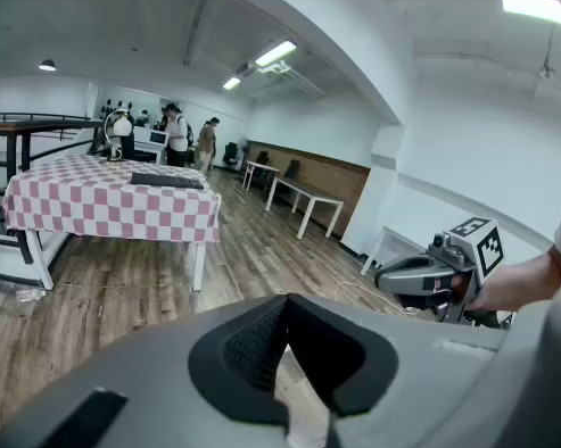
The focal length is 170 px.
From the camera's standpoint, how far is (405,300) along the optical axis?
0.718 feet

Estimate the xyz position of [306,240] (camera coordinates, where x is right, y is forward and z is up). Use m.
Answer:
(0.430, 2.827, -0.277)

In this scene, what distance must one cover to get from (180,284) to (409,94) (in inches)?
140.71

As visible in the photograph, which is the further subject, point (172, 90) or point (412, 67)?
point (172, 90)

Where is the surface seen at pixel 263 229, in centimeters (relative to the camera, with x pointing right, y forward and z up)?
(-27.4, 275.8, -8.4)

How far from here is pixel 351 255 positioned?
109.71 inches

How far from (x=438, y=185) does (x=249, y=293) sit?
2.66 m

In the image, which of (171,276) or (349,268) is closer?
(171,276)

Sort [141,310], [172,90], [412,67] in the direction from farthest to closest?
[172,90], [412,67], [141,310]

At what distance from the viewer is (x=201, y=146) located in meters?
4.25

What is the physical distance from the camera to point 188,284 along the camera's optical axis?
1.32 metres

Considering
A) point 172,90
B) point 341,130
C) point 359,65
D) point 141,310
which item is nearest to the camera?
point 141,310

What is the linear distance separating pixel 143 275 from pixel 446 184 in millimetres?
3484

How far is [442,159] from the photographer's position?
1.70 metres

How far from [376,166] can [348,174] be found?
0.64m

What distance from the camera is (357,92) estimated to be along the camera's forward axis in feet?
8.68

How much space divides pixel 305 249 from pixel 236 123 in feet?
19.84

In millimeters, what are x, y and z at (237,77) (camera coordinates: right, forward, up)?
(-1254, 3762, 4011)

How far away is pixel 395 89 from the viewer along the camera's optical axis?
1.52m

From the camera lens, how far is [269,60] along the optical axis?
8.230ft

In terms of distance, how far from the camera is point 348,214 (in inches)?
121.10

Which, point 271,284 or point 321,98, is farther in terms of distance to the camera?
point 321,98

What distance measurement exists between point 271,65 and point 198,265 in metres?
3.83
